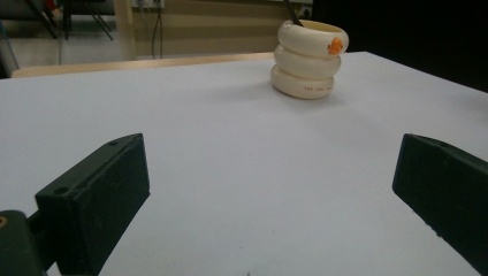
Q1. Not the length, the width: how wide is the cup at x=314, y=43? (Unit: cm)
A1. Approximately 9.8 centimeters.

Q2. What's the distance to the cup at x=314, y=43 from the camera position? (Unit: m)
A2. Approximately 0.334 meters.

